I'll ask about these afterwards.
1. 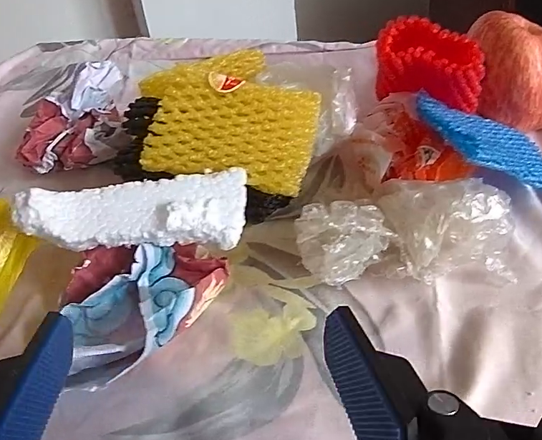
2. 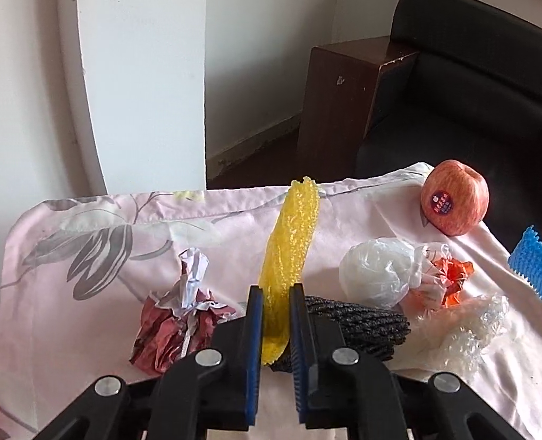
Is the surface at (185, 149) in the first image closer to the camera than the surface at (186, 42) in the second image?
Yes
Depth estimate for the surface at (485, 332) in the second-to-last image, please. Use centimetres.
Approx. 17.3 centimetres
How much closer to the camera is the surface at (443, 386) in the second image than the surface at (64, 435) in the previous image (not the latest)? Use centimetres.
8.4 centimetres
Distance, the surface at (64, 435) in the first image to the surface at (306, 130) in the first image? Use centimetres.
Approx. 16.9 centimetres
